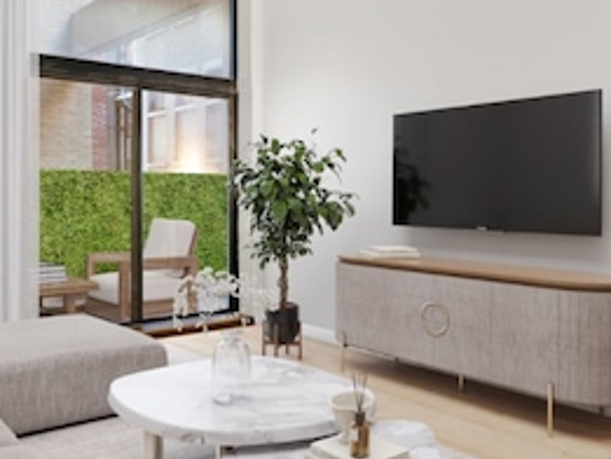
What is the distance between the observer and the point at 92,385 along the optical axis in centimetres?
300

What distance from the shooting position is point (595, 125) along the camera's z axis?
3.00m

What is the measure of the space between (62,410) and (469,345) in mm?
1859

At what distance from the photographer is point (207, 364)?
2.75 meters

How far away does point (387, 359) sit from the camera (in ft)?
14.0

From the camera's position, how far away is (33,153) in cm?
440

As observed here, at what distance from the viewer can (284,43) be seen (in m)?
5.18

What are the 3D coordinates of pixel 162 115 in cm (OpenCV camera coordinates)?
(-106, -88, 517)

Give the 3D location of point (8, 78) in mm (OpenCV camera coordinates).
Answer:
(-1812, -948, 4282)

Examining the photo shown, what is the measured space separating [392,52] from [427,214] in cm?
112

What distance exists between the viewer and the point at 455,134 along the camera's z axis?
3696 mm

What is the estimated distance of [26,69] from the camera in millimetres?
4351

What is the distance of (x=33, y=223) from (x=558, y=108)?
3247 millimetres

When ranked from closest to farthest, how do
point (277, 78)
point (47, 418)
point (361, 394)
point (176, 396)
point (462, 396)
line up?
1. point (361, 394)
2. point (176, 396)
3. point (47, 418)
4. point (462, 396)
5. point (277, 78)

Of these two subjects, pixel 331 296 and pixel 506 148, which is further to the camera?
pixel 331 296

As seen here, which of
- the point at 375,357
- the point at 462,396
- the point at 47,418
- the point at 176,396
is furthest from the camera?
the point at 375,357

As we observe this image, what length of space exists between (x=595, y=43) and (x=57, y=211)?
12.0 ft

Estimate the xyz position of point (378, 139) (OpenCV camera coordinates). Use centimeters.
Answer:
(50, -61, 436)

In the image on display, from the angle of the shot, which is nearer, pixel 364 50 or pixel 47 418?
pixel 47 418

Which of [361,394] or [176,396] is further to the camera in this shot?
[176,396]

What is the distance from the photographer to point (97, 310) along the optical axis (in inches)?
203

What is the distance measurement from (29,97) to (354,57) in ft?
6.94

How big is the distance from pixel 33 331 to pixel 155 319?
2.00 meters
